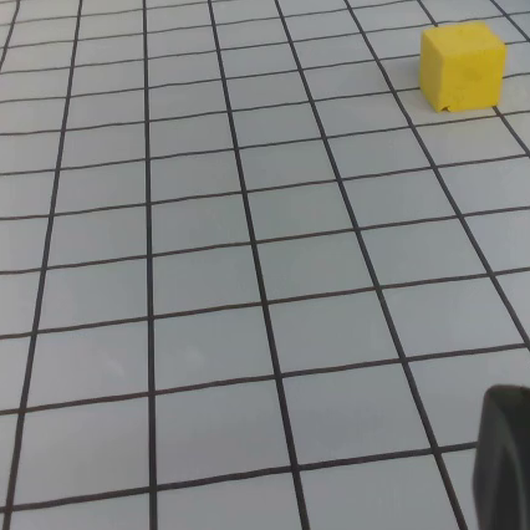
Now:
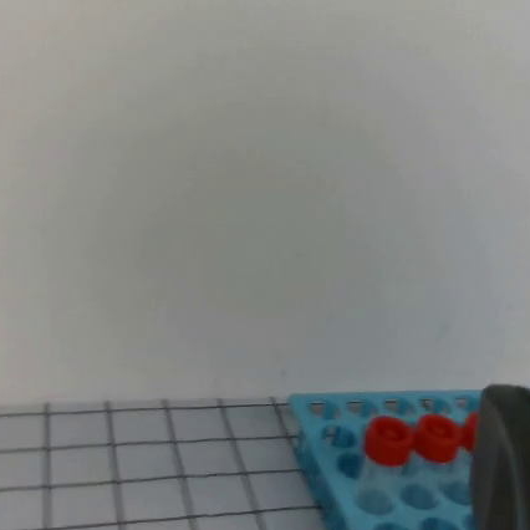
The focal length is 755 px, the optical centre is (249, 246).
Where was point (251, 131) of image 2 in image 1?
out of view
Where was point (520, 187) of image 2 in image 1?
out of view
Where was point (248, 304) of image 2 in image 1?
out of view
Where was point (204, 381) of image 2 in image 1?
out of view
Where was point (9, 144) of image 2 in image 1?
out of view
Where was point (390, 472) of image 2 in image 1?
out of view
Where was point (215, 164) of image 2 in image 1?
out of view
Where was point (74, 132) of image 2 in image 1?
out of view
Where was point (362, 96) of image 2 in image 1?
out of view
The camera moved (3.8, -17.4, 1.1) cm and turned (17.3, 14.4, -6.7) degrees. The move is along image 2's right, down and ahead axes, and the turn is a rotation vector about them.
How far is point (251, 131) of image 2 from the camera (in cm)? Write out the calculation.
Match in image 1: out of view, so can't triangulate
Depth ~ 57.5 cm
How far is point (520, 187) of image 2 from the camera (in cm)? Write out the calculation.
Match in image 1: out of view, so can't triangulate
Depth ~ 64.3 cm
